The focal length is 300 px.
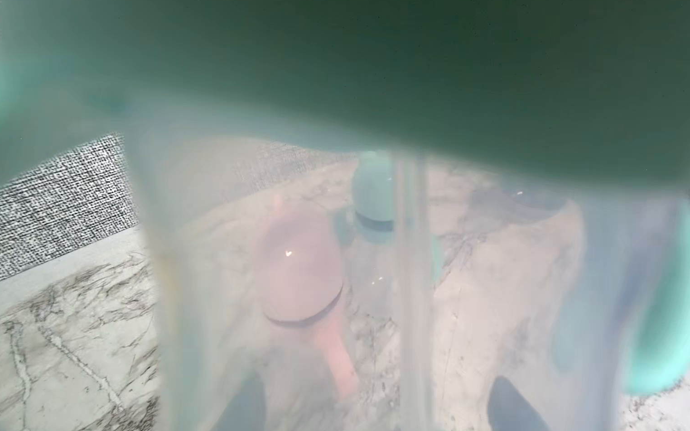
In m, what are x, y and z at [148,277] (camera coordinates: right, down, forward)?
(-0.238, 0.071, 0.389)

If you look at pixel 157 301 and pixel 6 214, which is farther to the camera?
pixel 6 214

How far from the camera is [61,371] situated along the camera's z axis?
310mm

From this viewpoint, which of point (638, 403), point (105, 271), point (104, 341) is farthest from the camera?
point (105, 271)

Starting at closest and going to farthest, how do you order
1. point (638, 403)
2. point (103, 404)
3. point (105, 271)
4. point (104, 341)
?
point (638, 403)
point (103, 404)
point (104, 341)
point (105, 271)

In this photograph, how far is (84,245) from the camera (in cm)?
44.1

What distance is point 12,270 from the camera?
41.8 cm

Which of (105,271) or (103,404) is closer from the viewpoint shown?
(103,404)

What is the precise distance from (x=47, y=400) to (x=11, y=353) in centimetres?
8.1

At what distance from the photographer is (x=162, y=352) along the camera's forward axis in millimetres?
315

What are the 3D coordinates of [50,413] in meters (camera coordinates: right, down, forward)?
(-0.255, 0.162, 0.283)

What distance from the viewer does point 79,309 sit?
362 millimetres

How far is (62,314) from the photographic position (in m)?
0.36

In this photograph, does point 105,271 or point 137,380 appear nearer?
point 137,380

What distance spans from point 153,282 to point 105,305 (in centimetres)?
4.9

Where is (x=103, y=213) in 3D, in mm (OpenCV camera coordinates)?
(-354, -3, 476)

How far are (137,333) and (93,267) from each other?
0.449 feet

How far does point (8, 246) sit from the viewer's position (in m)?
0.43

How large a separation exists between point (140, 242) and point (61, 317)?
0.11m

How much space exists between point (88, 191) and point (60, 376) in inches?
9.81

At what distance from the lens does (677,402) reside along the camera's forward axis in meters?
0.24

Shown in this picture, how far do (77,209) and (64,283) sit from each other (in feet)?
0.37

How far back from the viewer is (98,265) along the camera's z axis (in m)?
0.41
